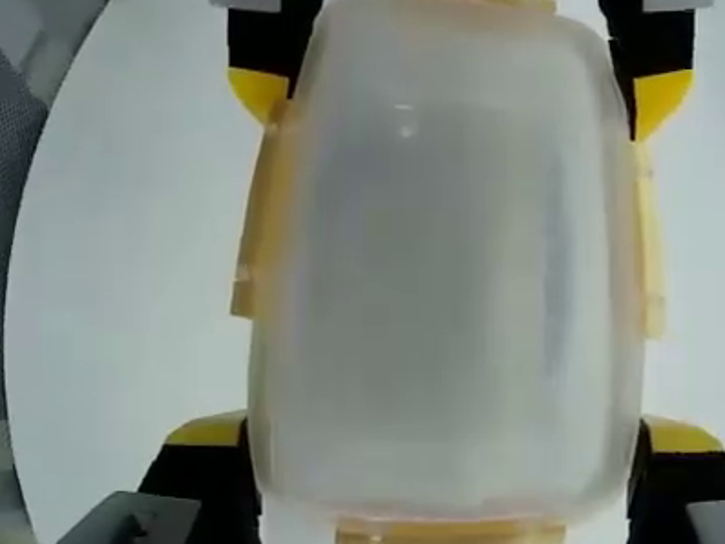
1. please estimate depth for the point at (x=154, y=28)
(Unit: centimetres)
It's roughly 21 centimetres from the lens.
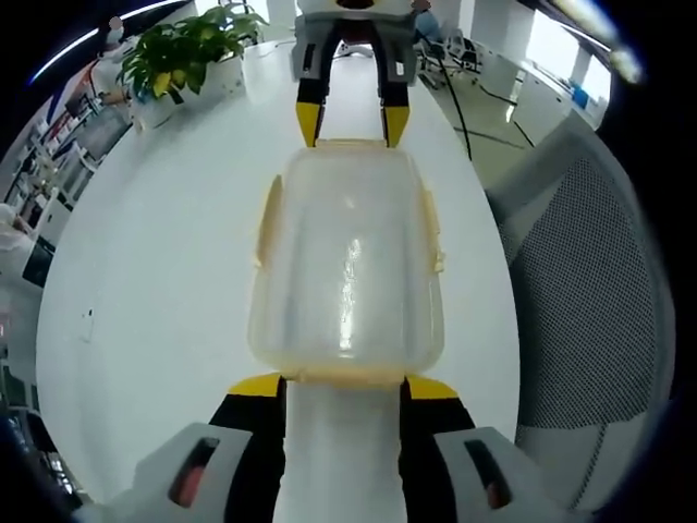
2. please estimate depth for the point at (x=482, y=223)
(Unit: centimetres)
It's roughly 23 centimetres from the lens.
